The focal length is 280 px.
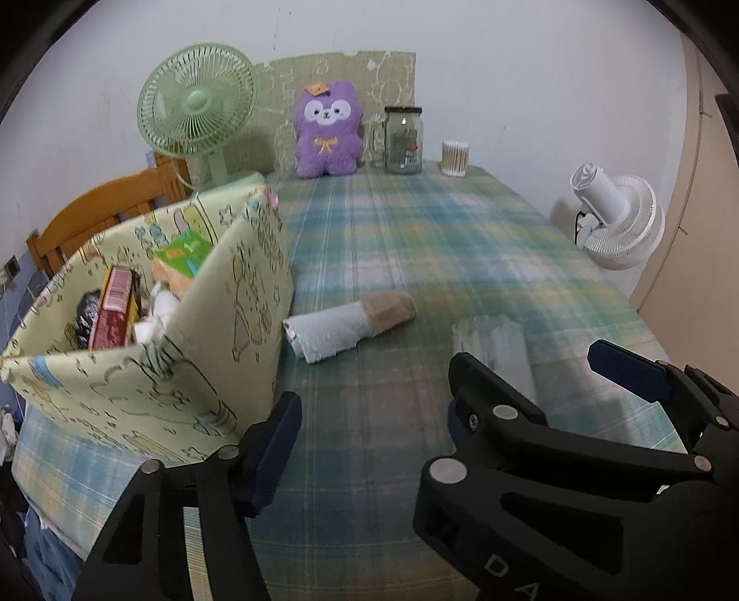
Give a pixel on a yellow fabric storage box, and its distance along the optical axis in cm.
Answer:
(221,333), 9.6 cm

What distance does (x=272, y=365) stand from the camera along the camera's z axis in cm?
15.7

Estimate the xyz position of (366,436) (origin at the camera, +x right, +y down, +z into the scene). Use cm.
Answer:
(-0.4, 6.2, 14.7)

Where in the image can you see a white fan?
[616, 217]

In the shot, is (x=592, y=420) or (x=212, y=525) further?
(x=592, y=420)

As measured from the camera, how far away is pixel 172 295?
148 mm

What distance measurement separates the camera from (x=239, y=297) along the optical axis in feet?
0.37

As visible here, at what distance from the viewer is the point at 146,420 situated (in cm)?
8.5

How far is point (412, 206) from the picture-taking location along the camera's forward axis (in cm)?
37.3

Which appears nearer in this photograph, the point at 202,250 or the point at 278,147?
the point at 202,250

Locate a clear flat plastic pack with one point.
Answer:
(498, 345)

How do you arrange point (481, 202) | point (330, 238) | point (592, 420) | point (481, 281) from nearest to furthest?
point (592, 420) → point (481, 281) → point (330, 238) → point (481, 202)

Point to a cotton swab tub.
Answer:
(454, 158)

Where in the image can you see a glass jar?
[402, 141]

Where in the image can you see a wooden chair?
(106, 208)

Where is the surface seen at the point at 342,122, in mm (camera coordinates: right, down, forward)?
(-57, -382, 442)

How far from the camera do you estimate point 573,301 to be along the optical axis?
8.77 inches

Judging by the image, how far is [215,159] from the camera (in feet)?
1.44

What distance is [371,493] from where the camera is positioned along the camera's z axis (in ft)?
0.41

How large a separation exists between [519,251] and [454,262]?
0.305ft

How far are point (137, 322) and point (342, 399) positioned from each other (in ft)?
0.43

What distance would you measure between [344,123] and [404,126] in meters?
0.12

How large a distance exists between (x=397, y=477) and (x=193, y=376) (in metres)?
0.11
